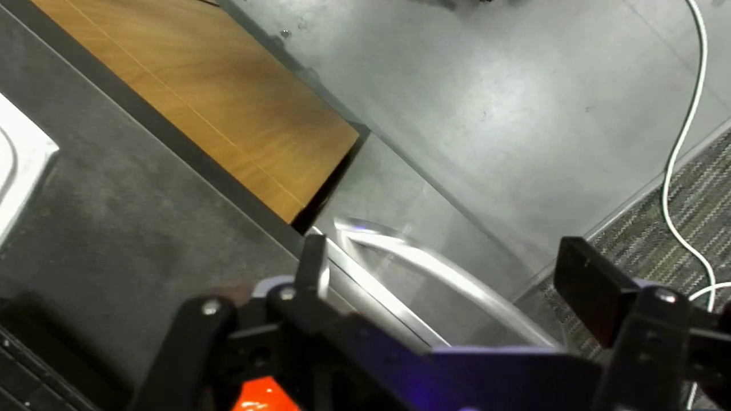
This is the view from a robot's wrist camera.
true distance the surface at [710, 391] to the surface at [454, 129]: 42.9 inches
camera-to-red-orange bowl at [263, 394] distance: 14.3 inches
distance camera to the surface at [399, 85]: 44.8 inches
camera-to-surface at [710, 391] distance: 4.4 inches
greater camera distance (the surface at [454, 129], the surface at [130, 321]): the surface at [454, 129]
